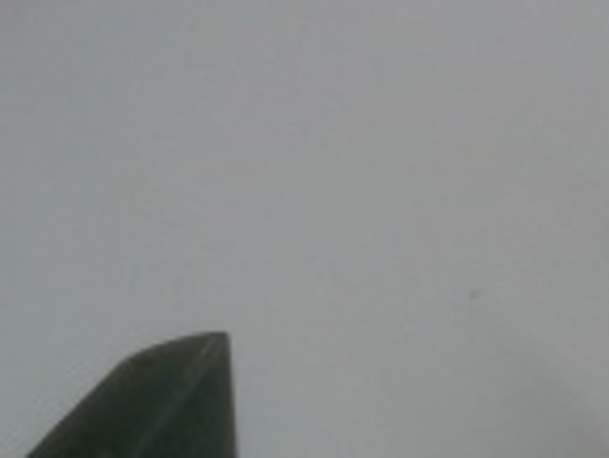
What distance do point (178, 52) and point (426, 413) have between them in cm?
14.1

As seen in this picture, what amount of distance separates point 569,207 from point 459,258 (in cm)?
3.0

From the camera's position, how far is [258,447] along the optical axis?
0.663 ft

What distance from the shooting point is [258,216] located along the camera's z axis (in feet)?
0.788

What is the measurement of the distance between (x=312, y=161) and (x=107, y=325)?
0.219 ft

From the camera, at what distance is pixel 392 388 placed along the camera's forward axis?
0.660 ft

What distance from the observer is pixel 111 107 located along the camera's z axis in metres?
0.277

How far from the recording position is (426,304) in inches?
8.36

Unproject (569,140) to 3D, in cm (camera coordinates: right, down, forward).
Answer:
(6.8, -2.3, 23.0)

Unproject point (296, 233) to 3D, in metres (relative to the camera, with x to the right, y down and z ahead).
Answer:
(-0.001, 0.001, 0.234)

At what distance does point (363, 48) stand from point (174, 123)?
57 millimetres

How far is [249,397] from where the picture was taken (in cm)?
21.0

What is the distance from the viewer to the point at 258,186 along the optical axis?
24.7cm

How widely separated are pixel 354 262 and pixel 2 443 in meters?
0.092

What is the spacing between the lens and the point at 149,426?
0.083 meters

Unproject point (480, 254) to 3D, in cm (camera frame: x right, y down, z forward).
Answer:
(4.3, 0.6, 21.6)

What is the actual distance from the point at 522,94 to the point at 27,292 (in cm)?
13.8

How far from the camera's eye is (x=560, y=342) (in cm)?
19.8
